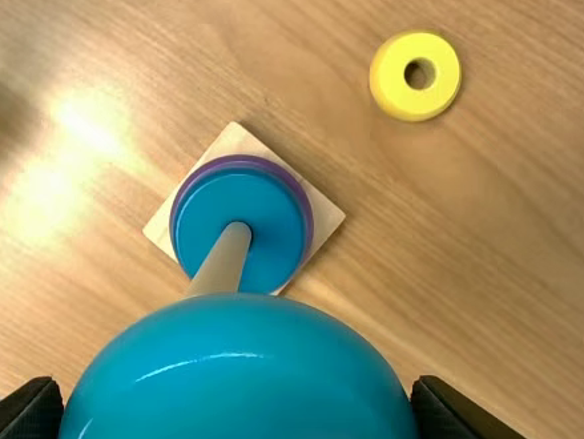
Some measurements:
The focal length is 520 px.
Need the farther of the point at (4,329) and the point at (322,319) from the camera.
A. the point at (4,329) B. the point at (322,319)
A.

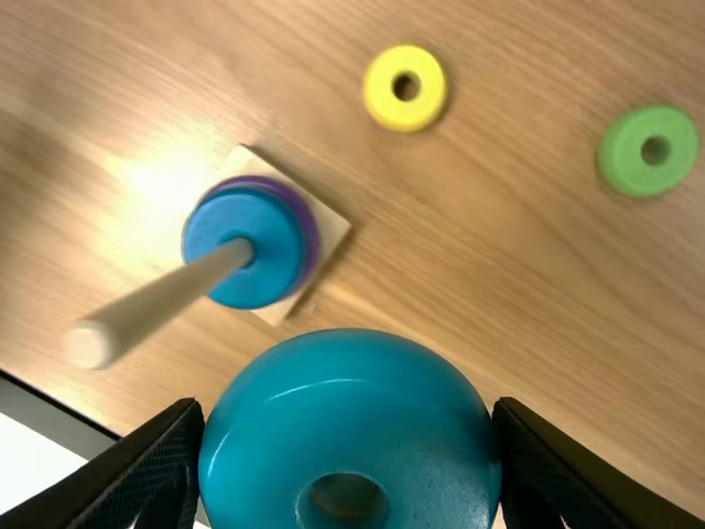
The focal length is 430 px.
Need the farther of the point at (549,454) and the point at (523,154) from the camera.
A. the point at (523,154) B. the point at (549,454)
A.

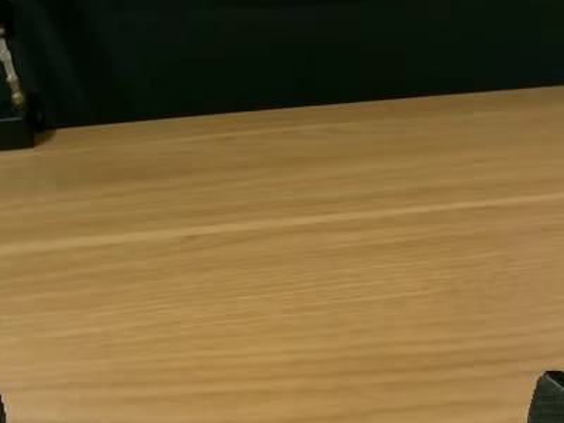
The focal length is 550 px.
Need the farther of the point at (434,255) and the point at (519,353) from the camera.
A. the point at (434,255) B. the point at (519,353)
A.

